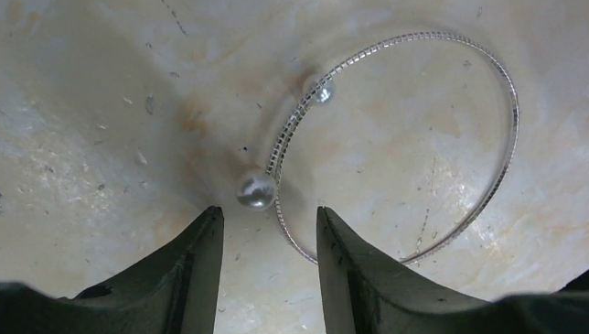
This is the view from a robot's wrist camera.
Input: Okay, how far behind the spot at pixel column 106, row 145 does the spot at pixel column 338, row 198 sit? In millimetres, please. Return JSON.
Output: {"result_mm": 34}
